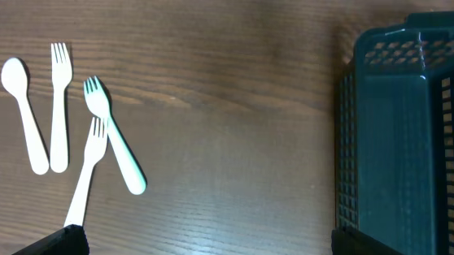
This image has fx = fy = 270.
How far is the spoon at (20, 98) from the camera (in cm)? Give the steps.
True size ≈ 15.9 cm
Opposite edges: (7, 60), (46, 171)
Size in the image = sqrt((46 - 7)^2 + (171 - 60)^2) = 118 px
Distance = focal length * true size / size in the image = 270 * 15.9 / 118 = 36.4 cm
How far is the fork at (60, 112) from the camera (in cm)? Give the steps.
True size ≈ 16.9 cm
Opposite edges: (60, 172), (61, 43)
Size in the image = sqrt((61 - 60)^2 + (172 - 43)^2) = 129 px
Distance = focal length * true size / size in the image = 270 * 16.9 / 129 = 35.4 cm
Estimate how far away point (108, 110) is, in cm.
32.9
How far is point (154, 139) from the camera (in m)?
0.324
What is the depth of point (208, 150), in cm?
31.7
